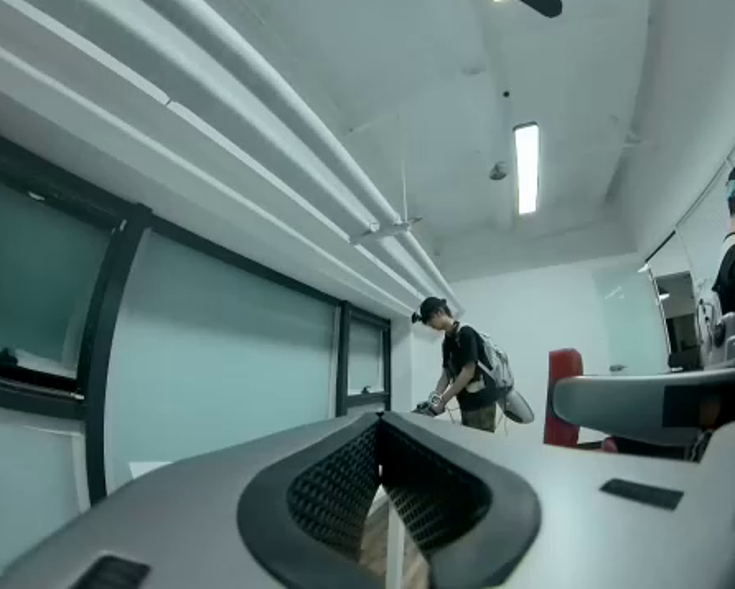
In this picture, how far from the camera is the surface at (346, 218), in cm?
139.1 centimeters

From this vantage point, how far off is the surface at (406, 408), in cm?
257.1 centimeters

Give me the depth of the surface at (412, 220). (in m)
1.463 meters

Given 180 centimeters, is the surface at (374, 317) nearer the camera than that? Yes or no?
no

